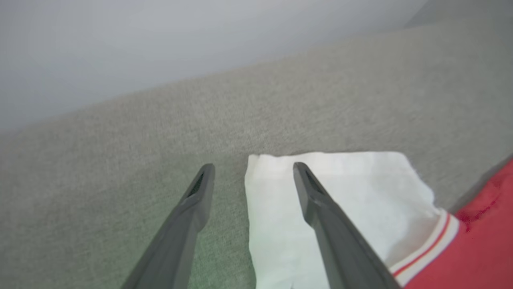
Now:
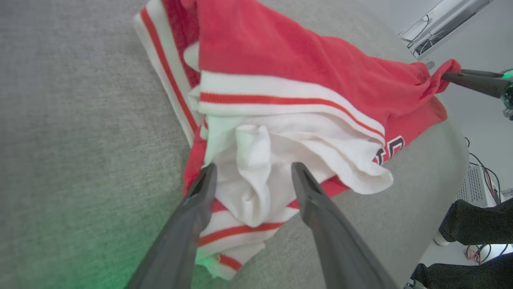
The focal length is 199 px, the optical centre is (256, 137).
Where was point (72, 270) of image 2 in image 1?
out of view
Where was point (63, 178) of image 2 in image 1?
out of view
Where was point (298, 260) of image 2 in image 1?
out of view
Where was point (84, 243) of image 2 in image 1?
out of view
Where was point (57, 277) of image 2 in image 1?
out of view
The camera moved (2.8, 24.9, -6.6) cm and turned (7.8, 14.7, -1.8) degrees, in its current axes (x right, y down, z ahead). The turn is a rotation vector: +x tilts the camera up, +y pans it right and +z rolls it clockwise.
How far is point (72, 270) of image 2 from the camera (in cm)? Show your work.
In image 1: out of view, so can't triangulate
Depth by eye ≈ 8.1 cm
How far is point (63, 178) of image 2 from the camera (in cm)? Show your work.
In image 1: out of view, so can't triangulate
Depth by eye ≈ 9.4 cm
